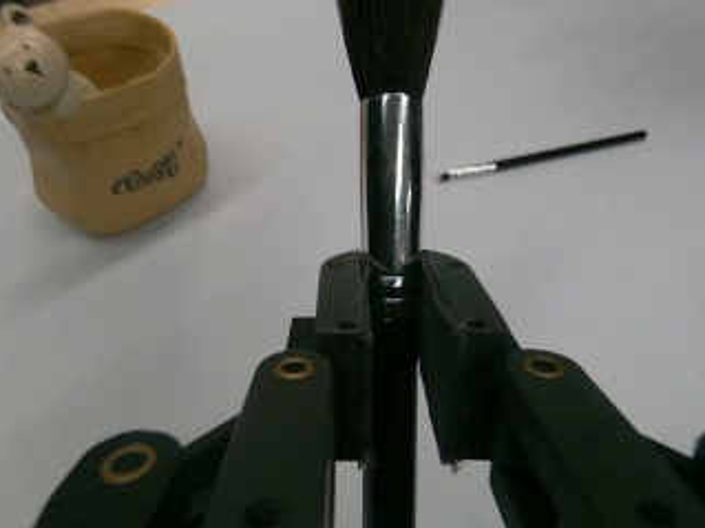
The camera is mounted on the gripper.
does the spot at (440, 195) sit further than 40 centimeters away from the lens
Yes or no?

no

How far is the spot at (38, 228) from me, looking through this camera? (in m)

~0.242 meters

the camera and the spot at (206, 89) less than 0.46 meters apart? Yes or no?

yes

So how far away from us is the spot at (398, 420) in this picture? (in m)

~0.092 meters

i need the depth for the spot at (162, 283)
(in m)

~0.228 meters

